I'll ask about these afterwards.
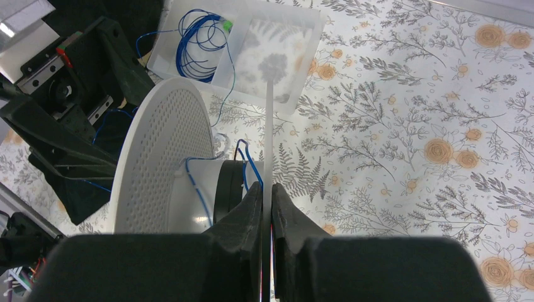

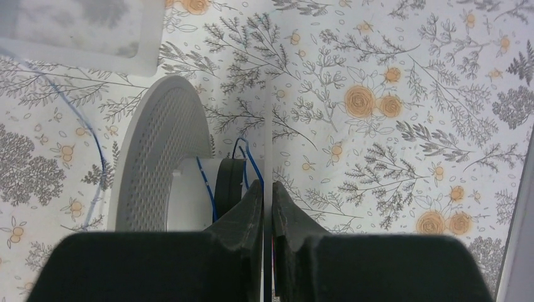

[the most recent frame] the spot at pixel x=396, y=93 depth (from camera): 337mm.
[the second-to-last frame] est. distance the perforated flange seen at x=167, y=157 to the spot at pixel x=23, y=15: 160mm.
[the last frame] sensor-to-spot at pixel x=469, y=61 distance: 351mm.
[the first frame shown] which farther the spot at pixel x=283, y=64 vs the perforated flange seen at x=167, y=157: The spot at pixel x=283, y=64.
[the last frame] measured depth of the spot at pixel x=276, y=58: 317mm.
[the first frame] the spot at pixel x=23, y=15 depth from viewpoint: 195mm.
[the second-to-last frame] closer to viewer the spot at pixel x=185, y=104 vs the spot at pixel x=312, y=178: The spot at pixel x=185, y=104.
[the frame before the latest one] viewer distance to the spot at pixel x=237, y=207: 104mm.
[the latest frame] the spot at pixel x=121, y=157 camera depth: 117mm.
